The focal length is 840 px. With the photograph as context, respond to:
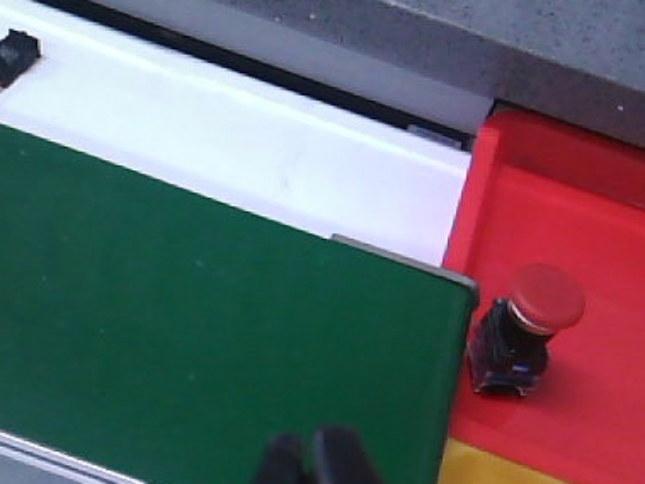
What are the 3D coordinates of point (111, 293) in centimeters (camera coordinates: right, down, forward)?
(-9.5, 2.3, 37.4)

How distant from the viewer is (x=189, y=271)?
1.280ft

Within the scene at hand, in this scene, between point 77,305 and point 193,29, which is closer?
point 77,305

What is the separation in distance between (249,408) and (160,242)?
95mm

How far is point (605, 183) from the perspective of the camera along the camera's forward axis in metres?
0.56

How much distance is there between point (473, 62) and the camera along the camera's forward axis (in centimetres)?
52.1

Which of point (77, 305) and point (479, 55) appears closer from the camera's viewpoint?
point (77, 305)

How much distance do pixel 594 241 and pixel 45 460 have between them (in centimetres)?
37.3

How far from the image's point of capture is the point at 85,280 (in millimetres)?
376

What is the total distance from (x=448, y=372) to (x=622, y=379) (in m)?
0.15

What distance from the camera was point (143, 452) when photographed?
33.1 cm

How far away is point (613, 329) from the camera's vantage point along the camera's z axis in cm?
50.7

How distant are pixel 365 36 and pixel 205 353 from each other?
254 millimetres

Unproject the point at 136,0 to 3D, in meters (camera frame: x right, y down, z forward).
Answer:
(-0.125, -0.162, 0.571)

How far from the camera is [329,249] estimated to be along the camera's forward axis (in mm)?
414

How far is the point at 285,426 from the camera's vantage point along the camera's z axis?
1.150 ft
